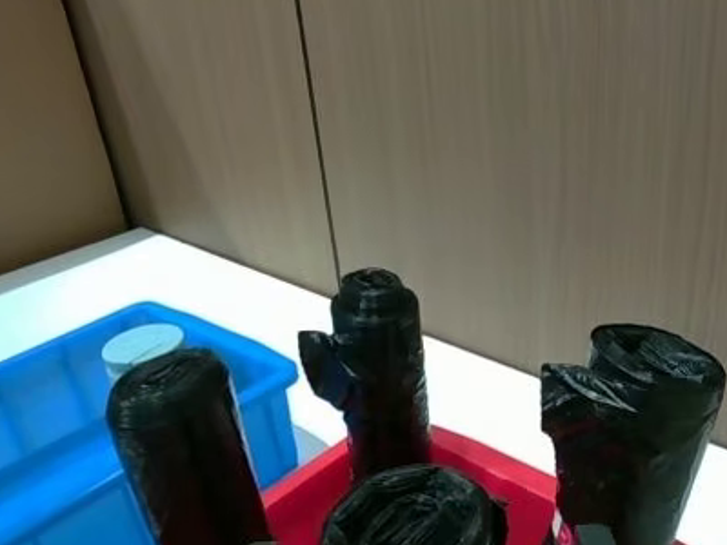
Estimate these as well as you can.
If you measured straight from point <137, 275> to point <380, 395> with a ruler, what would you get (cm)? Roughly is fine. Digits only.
54

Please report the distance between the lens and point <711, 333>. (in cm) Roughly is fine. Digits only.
40

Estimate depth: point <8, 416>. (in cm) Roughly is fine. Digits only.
47

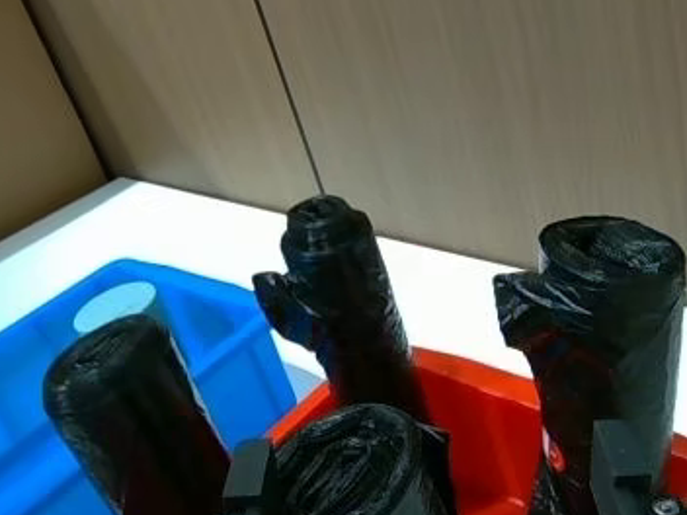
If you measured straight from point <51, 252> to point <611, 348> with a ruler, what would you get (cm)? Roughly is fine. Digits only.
69

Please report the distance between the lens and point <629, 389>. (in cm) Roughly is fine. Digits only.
22

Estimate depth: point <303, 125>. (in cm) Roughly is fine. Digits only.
61

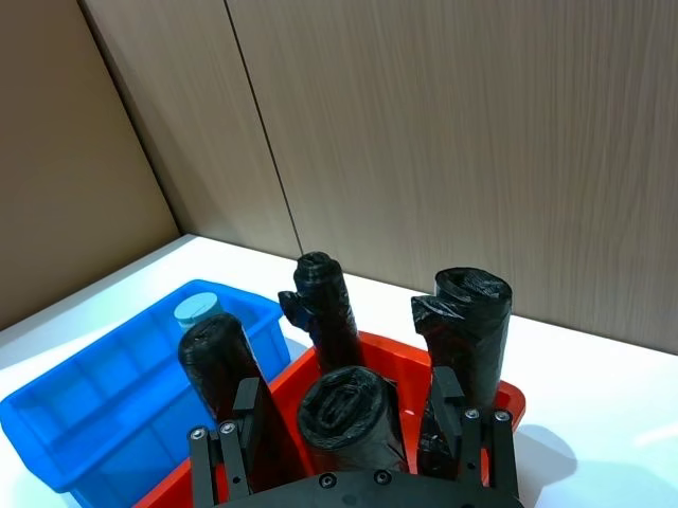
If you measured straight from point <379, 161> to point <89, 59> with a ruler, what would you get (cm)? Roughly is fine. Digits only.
62

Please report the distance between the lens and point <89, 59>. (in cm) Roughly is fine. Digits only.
75

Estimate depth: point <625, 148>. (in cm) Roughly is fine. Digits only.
31

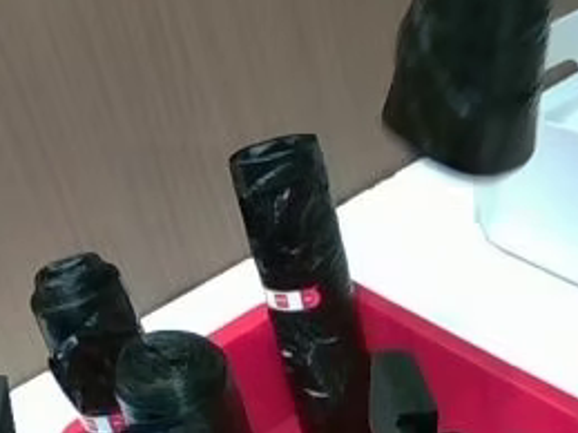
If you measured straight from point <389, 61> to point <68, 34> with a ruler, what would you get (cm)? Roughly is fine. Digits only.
27

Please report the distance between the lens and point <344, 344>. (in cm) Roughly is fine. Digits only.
46

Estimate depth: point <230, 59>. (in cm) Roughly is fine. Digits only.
62

